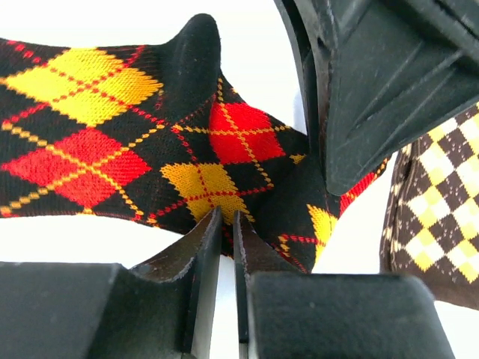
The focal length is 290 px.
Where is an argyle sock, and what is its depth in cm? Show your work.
Location: (138, 134)
Opposite edges: (166, 229), (204, 15)
Size in the image = √((204 − 166)² + (229 − 15)²) = 217 px
True size ≈ 10.2 cm
Distance = focal length × true size ÷ size in the image = 290 × 10.2 ÷ 217 = 13.6 cm
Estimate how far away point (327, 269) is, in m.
0.177
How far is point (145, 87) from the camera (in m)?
0.136
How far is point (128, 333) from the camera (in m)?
0.038
